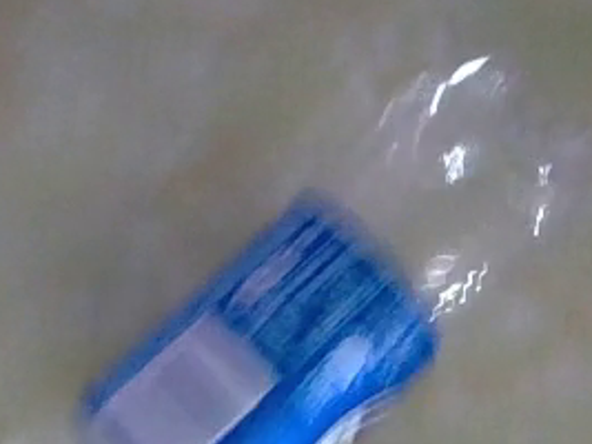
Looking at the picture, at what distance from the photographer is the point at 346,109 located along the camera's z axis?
0.295 m

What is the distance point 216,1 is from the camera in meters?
0.303

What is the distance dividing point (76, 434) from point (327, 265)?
92 millimetres

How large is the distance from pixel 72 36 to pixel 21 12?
1.9cm

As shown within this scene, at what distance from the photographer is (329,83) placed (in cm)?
29.7

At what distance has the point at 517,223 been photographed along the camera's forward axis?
0.947ft

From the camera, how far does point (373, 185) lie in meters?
0.287

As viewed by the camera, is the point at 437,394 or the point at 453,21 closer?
the point at 437,394

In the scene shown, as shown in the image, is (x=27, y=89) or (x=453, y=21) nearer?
(x=27, y=89)

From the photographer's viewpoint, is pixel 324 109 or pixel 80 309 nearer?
pixel 80 309

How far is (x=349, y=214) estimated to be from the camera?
283 millimetres

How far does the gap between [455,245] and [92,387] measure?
122 millimetres

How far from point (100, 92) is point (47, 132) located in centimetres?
2.2

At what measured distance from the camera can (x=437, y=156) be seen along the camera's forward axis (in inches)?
11.54

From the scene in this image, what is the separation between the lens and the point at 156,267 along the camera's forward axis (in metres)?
0.270

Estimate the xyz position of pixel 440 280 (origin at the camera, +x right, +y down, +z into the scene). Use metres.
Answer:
(0.046, 0.019, 0.279)

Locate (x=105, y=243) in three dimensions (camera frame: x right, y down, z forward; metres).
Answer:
(-0.059, 0.007, 0.271)

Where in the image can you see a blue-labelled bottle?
[269,367]
